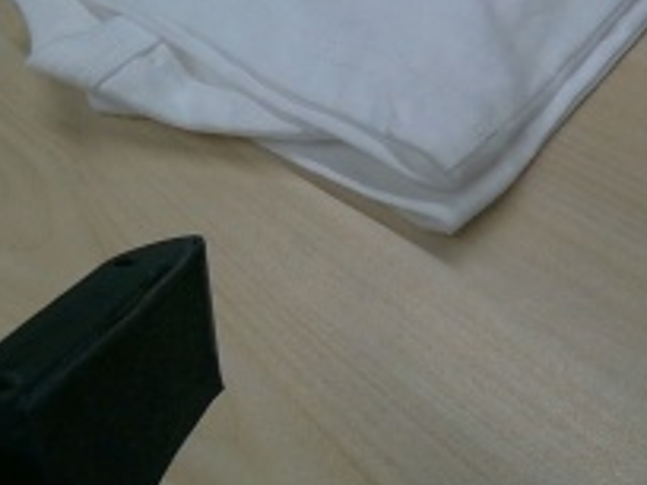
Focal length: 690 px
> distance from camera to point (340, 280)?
approximately 0.149 meters
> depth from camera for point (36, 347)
approximately 0.071 meters
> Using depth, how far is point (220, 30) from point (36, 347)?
approximately 0.137 meters
